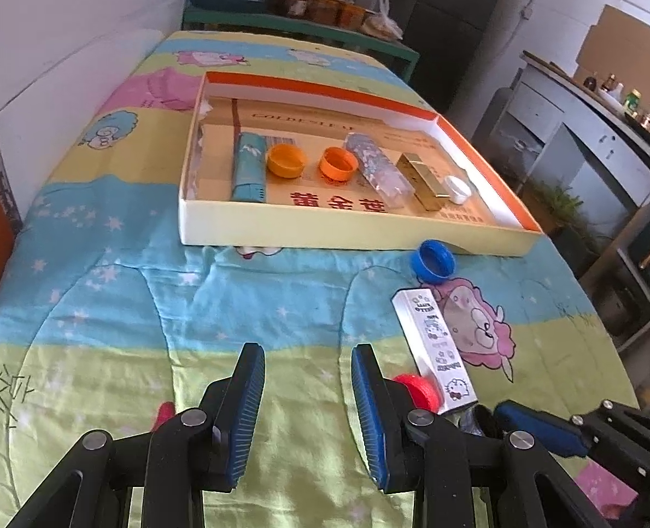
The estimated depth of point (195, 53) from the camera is 44.5 centimeters.
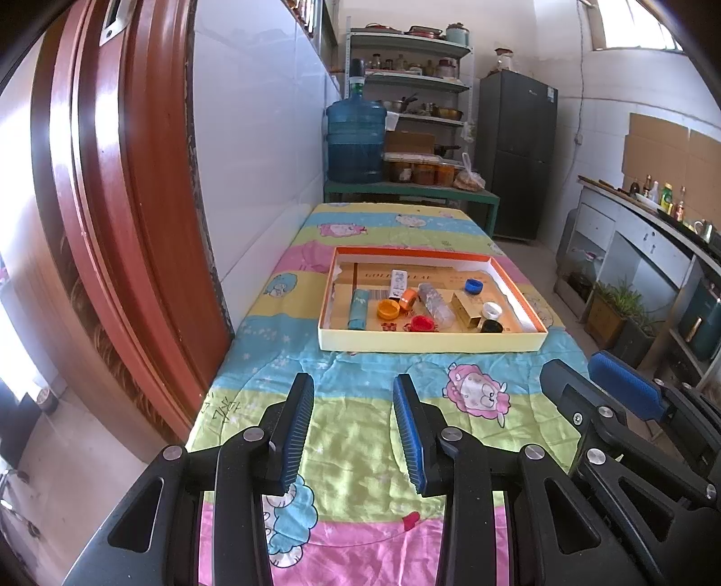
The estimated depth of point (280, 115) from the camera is 44.3 centimeters.
